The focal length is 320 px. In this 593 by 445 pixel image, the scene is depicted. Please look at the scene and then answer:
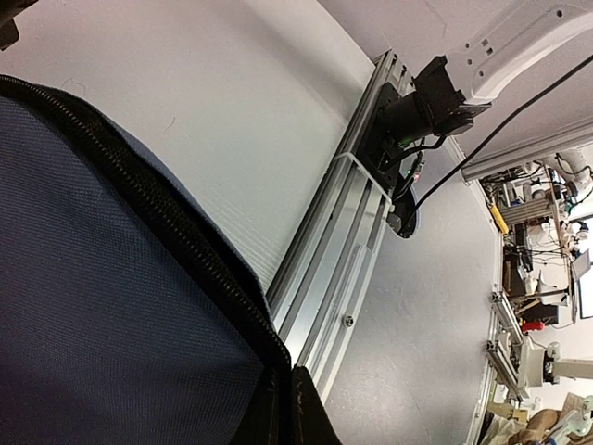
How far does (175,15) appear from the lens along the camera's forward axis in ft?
0.864

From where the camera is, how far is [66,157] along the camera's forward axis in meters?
0.100

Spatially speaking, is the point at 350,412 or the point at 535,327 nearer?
the point at 350,412

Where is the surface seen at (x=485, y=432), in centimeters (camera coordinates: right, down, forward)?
(56.1, 61.2, 62.8)

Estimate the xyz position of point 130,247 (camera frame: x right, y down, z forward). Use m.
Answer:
(-0.060, 0.012, 0.109)

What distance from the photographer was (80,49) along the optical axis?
7.74 inches

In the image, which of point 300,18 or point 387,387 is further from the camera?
point 300,18

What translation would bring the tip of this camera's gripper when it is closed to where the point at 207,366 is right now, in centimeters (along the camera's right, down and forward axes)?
(-3.2, 0.6, 1.6)

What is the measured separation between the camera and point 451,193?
1.788 feet

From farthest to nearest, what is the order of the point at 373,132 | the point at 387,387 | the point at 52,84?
the point at 373,132
the point at 387,387
the point at 52,84

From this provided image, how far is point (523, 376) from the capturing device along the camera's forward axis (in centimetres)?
60.7

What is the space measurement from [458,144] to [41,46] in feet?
2.316

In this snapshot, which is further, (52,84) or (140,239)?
(52,84)

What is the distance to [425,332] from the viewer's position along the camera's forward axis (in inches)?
15.16

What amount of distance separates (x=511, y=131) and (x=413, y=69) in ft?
0.790

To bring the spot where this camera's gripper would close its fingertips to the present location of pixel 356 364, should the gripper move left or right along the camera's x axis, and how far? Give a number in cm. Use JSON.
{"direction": "right", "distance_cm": 6.8}

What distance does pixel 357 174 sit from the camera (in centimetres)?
35.8

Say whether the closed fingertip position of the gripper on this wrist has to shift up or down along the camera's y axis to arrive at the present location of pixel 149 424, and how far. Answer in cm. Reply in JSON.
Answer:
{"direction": "down", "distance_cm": 4.2}

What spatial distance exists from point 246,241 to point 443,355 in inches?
14.22

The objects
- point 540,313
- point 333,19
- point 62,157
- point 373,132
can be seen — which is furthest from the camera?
point 540,313

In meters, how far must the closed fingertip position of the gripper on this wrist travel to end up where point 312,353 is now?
0.180

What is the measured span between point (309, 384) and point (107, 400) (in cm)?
10.3

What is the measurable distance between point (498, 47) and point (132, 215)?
0.317m

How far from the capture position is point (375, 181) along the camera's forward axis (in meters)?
0.377

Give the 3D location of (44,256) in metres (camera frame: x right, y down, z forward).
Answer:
(-0.101, 0.016, 0.103)

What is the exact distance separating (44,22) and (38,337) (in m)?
0.250

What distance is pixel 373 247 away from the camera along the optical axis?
0.344m
